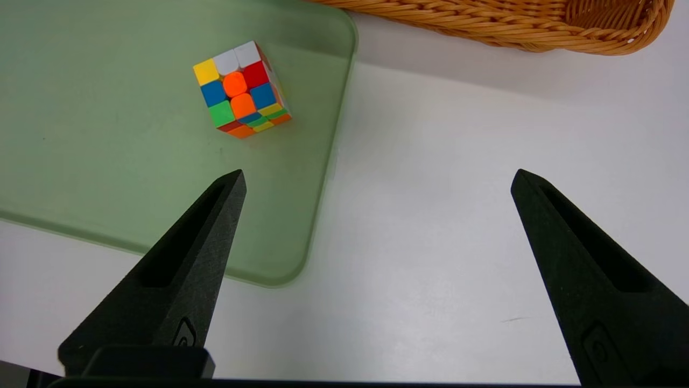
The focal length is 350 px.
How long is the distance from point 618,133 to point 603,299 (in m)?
0.326

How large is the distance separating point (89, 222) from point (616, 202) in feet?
1.658

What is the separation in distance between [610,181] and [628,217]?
3.6 centimetres

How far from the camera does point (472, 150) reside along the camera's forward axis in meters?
0.327

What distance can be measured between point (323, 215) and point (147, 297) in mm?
264

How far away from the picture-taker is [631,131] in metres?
0.320

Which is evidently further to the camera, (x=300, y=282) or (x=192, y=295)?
(x=300, y=282)

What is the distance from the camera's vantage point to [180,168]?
340 mm

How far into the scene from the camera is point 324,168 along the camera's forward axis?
0.332 metres

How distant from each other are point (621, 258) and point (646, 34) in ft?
0.791

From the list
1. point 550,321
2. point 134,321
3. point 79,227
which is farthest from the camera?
point 79,227

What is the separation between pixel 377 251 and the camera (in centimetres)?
33.0

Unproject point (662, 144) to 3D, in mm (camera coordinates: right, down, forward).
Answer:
(290, -48, 318)

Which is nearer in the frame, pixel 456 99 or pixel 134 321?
pixel 134 321

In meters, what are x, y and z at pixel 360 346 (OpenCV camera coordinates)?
(0.013, 0.142, 0.330)

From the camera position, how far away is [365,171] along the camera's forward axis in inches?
13.06

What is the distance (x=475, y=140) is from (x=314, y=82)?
0.529ft

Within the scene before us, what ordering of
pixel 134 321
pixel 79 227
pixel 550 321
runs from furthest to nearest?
pixel 79 227 → pixel 550 321 → pixel 134 321

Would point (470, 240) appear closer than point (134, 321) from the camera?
No

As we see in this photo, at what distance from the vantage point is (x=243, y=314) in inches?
13.25

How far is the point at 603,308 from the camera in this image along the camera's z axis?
0.073m

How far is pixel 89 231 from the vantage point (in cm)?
34.4

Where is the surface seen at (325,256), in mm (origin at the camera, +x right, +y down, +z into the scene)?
(-21, 57, 333)
